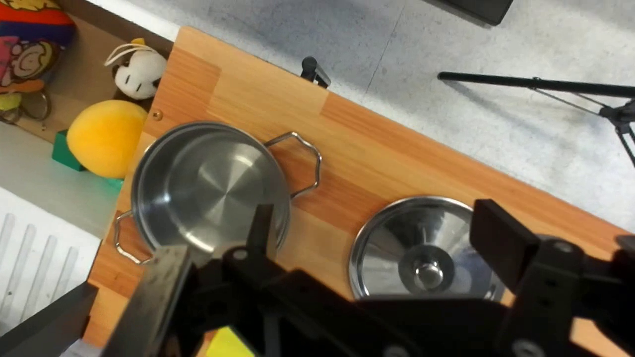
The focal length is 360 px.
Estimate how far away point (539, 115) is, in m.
0.77
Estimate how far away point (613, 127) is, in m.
0.76
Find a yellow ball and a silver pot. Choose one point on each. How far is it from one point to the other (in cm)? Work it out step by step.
Yellow ball: pixel (106, 127), depth ≈ 28.4 cm
Silver pot: pixel (208, 174), depth ≈ 24.9 cm
Offset across the image ≈ 9.7 cm
Depth offset = 28.4 - 24.9 = 3.5 cm
Distance = √(offset across the image² + depth offset²) = √(9.7² + 3.5²) = 10.3 cm
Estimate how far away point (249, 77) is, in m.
0.24
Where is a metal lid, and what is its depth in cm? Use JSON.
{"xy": [415, 258], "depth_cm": 24.1}
